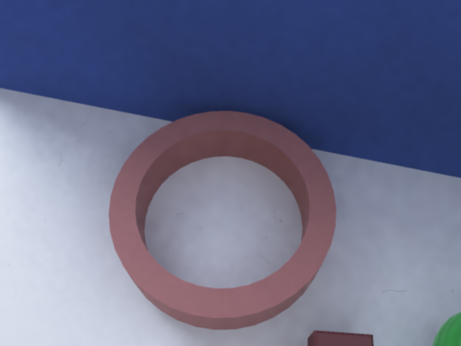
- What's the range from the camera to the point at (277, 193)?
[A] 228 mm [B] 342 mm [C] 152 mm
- A
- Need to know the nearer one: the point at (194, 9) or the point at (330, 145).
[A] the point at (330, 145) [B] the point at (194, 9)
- B
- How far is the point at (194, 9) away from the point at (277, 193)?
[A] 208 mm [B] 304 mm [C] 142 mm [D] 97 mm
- D
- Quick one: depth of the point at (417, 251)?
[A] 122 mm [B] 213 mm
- B
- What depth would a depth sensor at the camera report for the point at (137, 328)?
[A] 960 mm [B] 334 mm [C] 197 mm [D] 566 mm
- C
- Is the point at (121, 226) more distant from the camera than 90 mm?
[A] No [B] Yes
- B
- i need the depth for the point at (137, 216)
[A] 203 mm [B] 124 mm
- A
